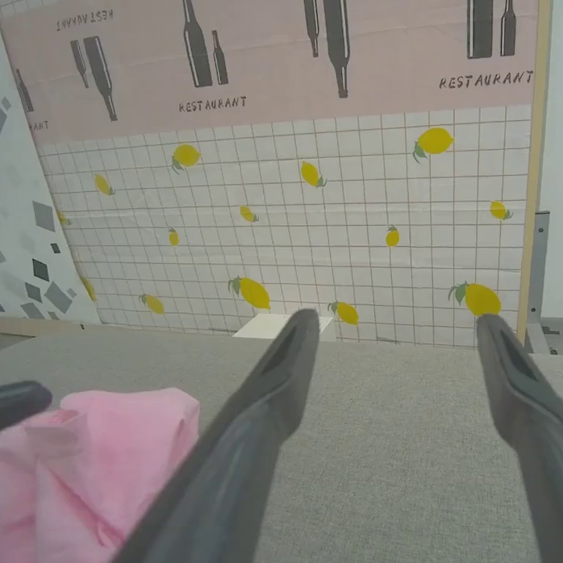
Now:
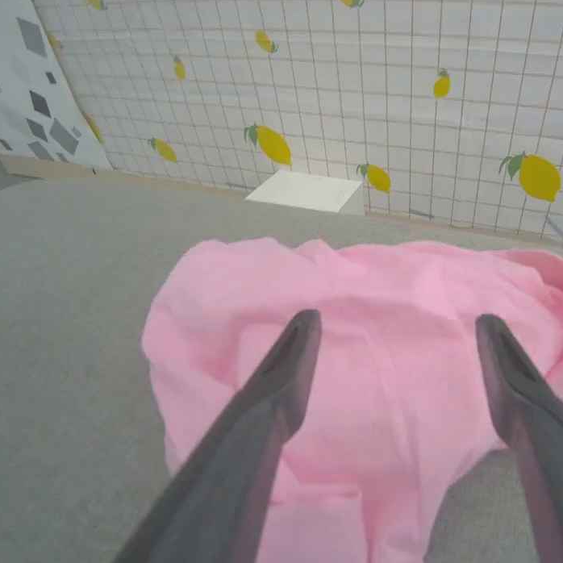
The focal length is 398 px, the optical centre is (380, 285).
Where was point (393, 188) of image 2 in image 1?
[360, 320]
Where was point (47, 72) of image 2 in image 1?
[53, 244]
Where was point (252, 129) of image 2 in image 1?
[236, 281]
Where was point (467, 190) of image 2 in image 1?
[425, 317]
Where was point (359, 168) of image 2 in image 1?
[330, 305]
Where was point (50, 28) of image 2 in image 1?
[61, 209]
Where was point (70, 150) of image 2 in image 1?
[62, 309]
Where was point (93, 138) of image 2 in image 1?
[87, 297]
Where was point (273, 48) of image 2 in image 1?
[255, 218]
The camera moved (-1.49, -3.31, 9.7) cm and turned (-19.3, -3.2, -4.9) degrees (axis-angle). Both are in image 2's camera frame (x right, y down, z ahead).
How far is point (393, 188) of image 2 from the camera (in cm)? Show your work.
In image 1: (360, 320)
Lens distortion: small
Corrected for the turn = (360, 320) rotated by (19.3, 3.2, 4.9) degrees = (385, 183)
Shift in x = 385 − 393 = -8 px, too small to triangulate
Estimated depth ≈ 90.1 cm
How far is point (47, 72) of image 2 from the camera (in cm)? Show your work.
In image 1: (53, 244)
Lens distortion: too large to triangulate
Estimated depth ≈ 101.4 cm
